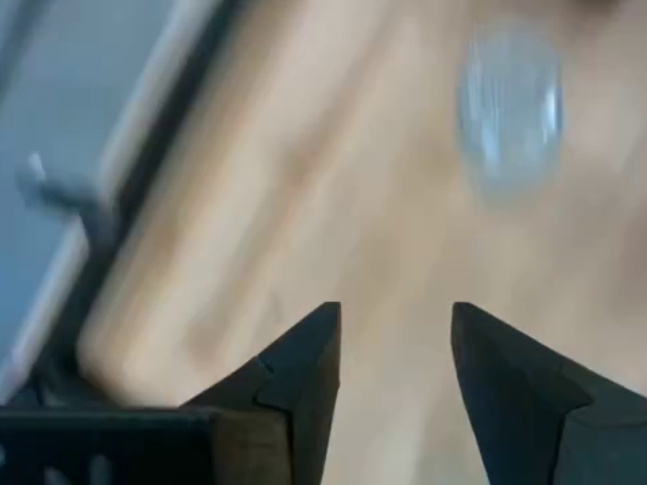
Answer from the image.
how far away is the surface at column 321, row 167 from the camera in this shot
0.28 m
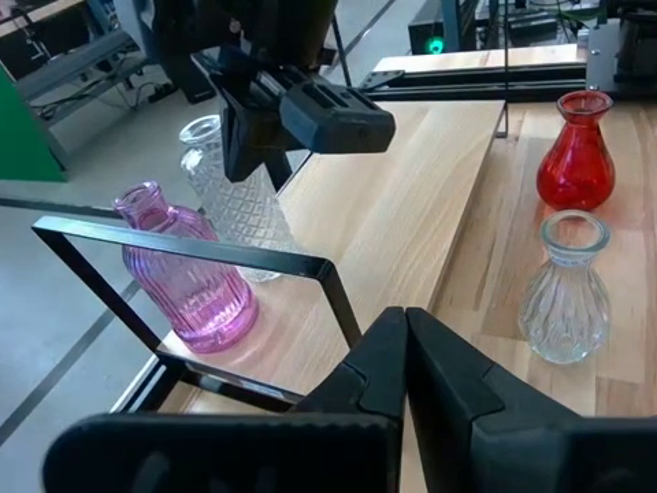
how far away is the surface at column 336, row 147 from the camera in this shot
0.21 m
